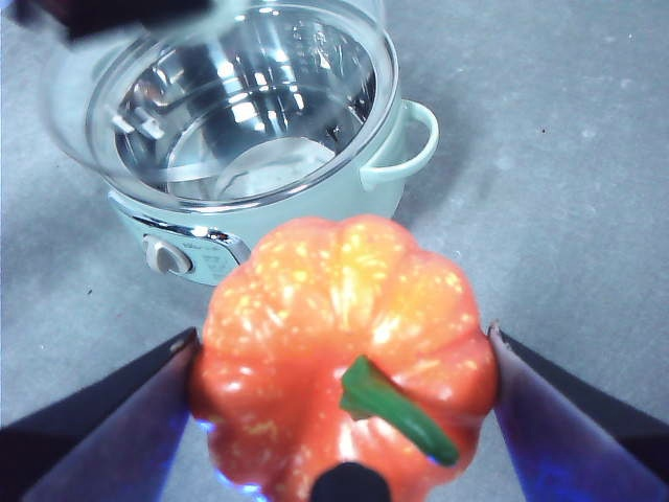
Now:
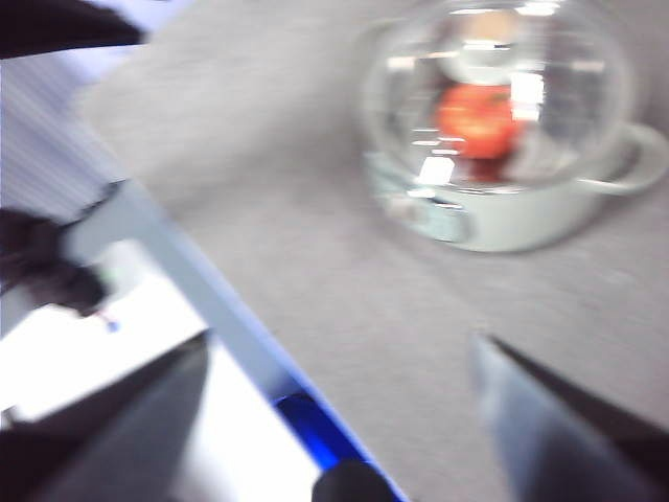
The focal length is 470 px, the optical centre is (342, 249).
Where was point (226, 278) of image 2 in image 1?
out of view
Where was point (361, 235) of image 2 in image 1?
[141, 310]
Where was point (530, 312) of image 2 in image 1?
hidden
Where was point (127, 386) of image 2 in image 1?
on the gripper
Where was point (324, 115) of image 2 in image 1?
[81, 179]
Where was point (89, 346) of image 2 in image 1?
out of view
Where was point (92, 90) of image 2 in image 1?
out of view
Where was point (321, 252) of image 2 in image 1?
[89, 346]
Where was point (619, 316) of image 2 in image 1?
hidden
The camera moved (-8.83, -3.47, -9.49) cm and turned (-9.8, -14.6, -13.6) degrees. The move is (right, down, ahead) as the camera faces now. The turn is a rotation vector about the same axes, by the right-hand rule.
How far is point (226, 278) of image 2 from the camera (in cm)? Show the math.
In image 1: out of view, so can't triangulate
Depth by eye ≈ 56.8 cm
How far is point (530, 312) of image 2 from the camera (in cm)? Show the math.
In image 1: hidden, so can't triangulate
Depth by eye ≈ 47.1 cm
